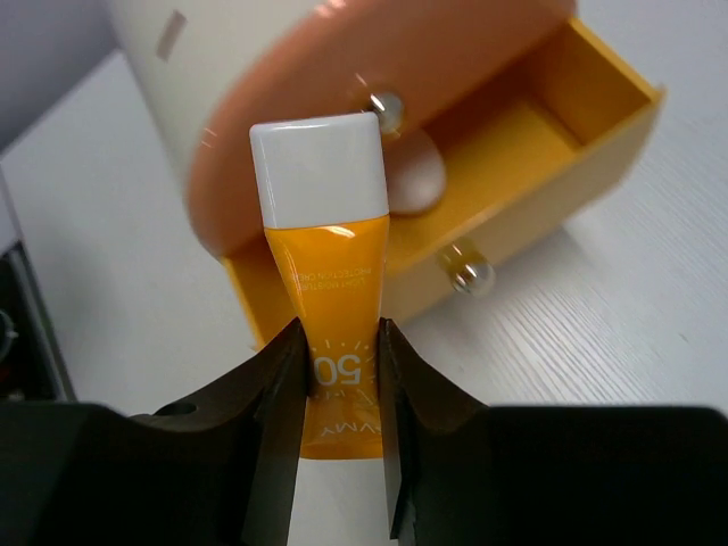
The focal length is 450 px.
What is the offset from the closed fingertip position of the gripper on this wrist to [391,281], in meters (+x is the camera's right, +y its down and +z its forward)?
(0.019, -0.016, 0.065)

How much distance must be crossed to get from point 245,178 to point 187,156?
0.025 m

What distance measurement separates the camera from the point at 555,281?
1.143 feet

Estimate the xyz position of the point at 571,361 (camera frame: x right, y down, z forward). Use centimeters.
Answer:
(15.5, 6.1, 33.2)

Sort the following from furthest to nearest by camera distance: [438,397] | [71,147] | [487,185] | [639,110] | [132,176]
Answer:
1. [71,147]
2. [132,176]
3. [487,185]
4. [639,110]
5. [438,397]

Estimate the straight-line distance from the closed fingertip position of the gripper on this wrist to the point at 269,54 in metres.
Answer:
0.103

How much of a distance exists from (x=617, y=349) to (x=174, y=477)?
34.6 centimetres

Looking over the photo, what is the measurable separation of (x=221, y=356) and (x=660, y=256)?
381 mm

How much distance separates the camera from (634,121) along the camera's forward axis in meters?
0.194

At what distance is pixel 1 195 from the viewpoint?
0.573 metres

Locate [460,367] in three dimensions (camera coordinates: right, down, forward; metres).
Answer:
(0.076, 0.070, 0.355)

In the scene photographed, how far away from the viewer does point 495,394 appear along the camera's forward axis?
1.124ft

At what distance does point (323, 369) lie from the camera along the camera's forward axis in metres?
0.131

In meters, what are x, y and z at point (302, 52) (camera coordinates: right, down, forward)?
(-0.023, -0.082, 0.161)

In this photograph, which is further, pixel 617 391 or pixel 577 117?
pixel 617 391

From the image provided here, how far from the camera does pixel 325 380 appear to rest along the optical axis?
5.19 inches

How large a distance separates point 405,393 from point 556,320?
0.962 feet

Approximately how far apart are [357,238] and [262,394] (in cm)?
5.6

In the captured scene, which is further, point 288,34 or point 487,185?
point 487,185

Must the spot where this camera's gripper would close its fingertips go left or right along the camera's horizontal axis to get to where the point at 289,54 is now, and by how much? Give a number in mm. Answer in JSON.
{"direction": "left", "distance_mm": 21}

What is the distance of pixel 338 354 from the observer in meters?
0.131

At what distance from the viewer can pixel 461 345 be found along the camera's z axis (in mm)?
359

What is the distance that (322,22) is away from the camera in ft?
0.517

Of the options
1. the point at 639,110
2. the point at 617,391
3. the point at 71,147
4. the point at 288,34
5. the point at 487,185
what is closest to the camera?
the point at 288,34

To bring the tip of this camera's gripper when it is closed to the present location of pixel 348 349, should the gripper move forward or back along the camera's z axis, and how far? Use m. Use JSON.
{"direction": "back", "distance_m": 0.019}

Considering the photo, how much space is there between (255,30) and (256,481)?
15.7 centimetres

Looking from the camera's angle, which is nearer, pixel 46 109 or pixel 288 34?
pixel 288 34
